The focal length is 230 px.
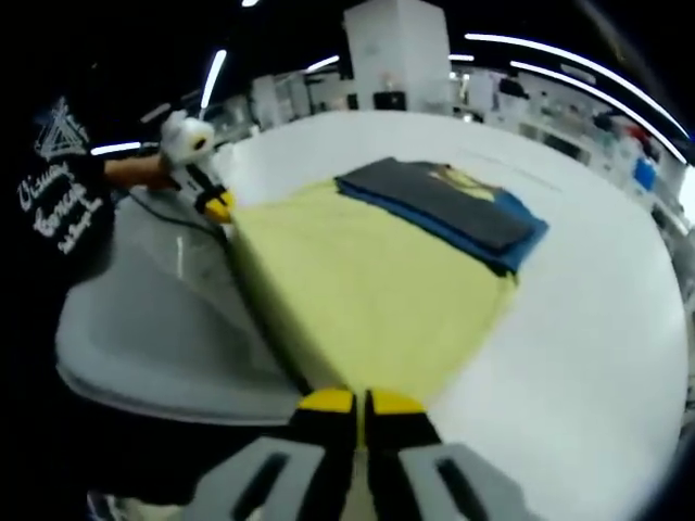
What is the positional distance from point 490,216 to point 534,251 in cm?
7.5

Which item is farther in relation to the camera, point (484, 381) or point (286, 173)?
point (286, 173)

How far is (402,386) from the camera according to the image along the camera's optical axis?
120 millimetres

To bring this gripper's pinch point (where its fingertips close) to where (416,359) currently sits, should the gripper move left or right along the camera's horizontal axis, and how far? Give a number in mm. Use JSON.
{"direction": "right", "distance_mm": 25}

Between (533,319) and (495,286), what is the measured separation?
0.160 feet

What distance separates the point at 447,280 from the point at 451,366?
7.5 cm

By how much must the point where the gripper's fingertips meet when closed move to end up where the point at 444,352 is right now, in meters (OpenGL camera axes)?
(0.046, 0.009, -0.009)

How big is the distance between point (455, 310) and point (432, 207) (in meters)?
0.162

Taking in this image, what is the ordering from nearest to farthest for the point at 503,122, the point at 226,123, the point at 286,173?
the point at 286,173 < the point at 503,122 < the point at 226,123

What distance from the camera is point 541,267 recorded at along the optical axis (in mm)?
192

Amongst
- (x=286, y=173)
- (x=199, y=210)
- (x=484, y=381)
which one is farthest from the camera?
(x=286, y=173)

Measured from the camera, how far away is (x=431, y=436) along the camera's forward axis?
6.4 centimetres

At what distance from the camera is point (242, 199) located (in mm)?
404

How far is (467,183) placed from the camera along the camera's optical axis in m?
0.320

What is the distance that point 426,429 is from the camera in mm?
68

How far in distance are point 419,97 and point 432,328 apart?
3037mm

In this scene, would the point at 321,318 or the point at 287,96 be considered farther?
the point at 287,96

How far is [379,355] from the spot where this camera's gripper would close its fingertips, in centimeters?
1.2

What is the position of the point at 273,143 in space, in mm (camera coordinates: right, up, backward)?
(-367, 601, -818)

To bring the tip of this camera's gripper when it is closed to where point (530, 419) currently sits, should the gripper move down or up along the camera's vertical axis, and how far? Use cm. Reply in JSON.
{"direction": "down", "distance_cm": 4.2}

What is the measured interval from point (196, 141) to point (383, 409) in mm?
383

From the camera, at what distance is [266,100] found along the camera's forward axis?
394.7cm

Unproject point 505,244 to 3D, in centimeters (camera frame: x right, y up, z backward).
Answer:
(16.3, 4.0, -21.1)

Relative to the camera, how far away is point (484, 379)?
133mm

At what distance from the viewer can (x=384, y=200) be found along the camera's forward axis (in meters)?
0.297

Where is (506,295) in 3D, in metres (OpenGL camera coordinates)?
(0.130, -0.013, -0.168)

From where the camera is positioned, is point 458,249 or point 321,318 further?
point 458,249
